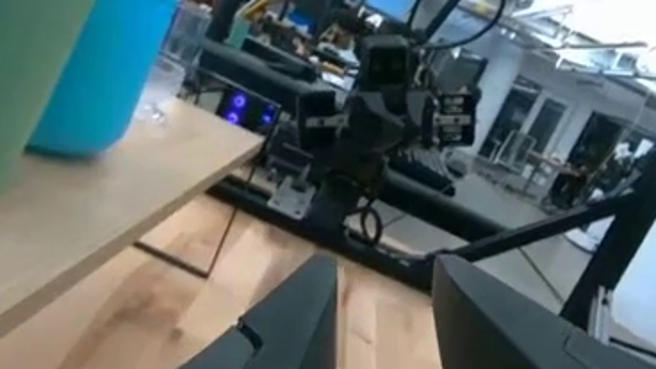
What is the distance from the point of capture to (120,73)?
0.291 m

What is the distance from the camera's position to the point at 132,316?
0.493 meters

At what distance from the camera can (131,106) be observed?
1.016 feet

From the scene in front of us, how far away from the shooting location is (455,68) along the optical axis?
63.2 cm

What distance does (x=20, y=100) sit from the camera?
21.1 cm

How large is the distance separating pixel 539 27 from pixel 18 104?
16.801ft

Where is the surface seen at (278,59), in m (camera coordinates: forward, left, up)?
(1.265, 0.107, 0.273)

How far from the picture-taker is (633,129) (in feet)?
15.329

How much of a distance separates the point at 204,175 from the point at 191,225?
0.376 m

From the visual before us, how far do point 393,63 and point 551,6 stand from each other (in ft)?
15.411

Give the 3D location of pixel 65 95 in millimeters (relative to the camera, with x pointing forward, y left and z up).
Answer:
(274, 125, 42)

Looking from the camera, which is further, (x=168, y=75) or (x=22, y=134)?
(x=168, y=75)

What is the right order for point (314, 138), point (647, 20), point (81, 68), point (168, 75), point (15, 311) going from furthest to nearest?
point (647, 20) → point (314, 138) → point (168, 75) → point (81, 68) → point (15, 311)

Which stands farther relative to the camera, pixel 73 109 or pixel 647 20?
pixel 647 20

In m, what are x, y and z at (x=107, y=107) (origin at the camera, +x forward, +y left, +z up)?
(0.296, 0.113, 0.039)

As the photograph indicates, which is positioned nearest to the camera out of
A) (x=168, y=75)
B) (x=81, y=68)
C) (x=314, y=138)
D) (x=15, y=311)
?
(x=15, y=311)

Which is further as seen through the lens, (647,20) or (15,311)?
(647,20)

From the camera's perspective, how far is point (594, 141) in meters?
4.779

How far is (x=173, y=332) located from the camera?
0.493 meters

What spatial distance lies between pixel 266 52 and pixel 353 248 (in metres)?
0.597

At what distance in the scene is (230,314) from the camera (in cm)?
56.3

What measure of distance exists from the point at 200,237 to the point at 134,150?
0.366 m

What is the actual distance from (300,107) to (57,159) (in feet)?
1.191
